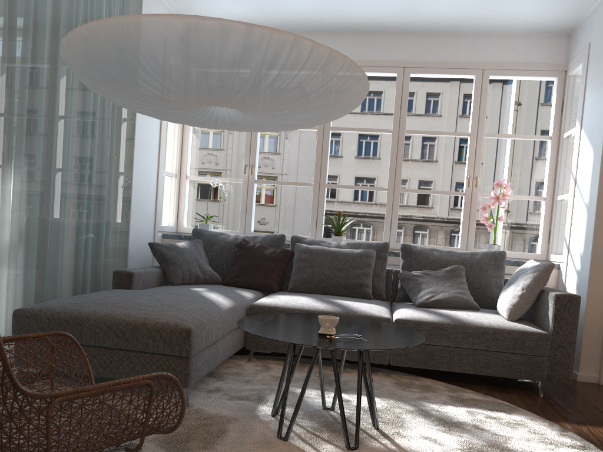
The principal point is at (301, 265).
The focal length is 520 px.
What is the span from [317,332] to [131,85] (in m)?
1.33

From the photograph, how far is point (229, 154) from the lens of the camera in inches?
2492

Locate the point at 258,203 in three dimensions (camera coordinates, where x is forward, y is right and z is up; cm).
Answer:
(6264, -514, 737)

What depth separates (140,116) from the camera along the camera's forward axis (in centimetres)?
421

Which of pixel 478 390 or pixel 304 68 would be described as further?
pixel 478 390

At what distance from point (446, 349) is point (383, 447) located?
124cm

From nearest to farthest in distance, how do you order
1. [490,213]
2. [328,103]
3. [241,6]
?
[328,103] → [241,6] → [490,213]

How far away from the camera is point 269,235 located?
4407 millimetres

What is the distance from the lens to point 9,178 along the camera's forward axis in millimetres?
2818

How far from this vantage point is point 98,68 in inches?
85.9

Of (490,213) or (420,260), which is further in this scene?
(490,213)

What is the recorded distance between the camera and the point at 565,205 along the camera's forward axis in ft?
81.1

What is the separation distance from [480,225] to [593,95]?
53463mm

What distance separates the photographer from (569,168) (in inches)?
967

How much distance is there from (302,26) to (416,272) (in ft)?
8.24

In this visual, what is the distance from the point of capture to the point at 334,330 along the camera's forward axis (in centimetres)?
222

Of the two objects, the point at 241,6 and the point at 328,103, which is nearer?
the point at 328,103

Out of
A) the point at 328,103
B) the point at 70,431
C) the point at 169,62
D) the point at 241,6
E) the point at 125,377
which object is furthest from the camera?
the point at 241,6

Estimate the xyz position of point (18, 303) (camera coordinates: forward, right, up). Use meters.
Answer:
(2.97, -1.61, -0.22)

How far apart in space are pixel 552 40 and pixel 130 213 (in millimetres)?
3883

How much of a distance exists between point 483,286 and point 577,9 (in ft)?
7.44

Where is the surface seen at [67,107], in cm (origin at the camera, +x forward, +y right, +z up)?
(326, -147, 99)

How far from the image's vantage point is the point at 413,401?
2.89 m
